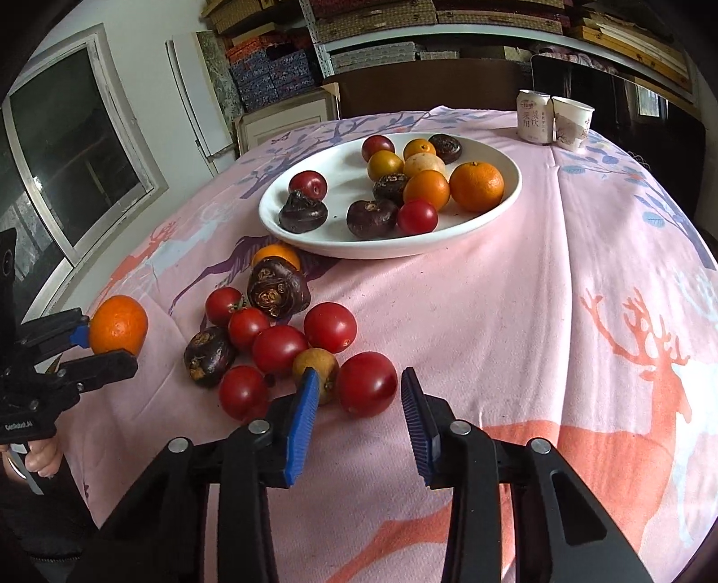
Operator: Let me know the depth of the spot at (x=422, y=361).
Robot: About 14.5 cm.
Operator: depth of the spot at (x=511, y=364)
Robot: About 12.8 cm.
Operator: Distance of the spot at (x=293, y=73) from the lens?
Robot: About 103.7 cm.
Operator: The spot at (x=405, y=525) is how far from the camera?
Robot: About 8.9 cm.
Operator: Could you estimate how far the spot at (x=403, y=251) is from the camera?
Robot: About 17.1 cm.
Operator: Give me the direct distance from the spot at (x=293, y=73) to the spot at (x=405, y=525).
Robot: About 166.4 cm.
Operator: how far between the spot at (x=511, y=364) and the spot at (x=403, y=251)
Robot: About 9.4 cm.
